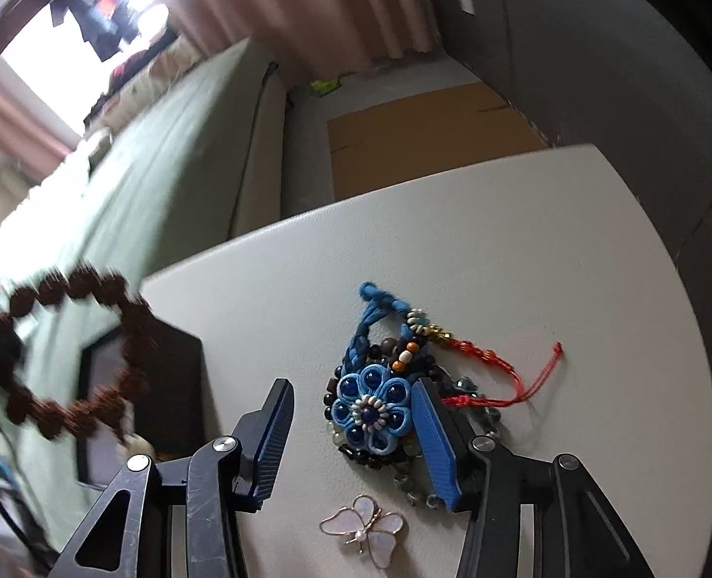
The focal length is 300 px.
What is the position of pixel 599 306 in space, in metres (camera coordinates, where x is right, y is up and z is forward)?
(0.126, -0.006, 0.119)

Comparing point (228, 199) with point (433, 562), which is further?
point (228, 199)

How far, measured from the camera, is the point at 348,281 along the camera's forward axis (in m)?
0.18

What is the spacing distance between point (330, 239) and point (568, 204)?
157mm

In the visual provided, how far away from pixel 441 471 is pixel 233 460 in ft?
0.18

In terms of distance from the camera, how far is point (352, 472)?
5.07 inches

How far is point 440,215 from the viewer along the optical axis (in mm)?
177

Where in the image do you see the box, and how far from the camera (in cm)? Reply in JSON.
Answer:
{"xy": [168, 380], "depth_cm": 15.6}

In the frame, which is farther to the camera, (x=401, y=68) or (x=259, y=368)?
(x=401, y=68)

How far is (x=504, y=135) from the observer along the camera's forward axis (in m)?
0.76

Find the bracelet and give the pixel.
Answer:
[75, 356]

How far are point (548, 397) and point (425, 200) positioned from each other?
5.37 inches

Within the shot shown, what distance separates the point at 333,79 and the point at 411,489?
5.169 feet

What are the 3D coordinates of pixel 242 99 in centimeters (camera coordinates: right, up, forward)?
(-31.1, 53.6, 68.2)

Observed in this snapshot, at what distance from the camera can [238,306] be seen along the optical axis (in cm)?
20.1

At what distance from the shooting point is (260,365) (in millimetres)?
173

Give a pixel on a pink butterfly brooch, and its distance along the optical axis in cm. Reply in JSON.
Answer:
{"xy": [367, 530], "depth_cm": 11.1}

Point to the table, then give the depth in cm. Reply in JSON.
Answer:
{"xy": [492, 248], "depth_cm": 15.6}

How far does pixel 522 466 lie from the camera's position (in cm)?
5.9

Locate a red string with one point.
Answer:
[502, 365]

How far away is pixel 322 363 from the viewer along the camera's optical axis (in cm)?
16.1
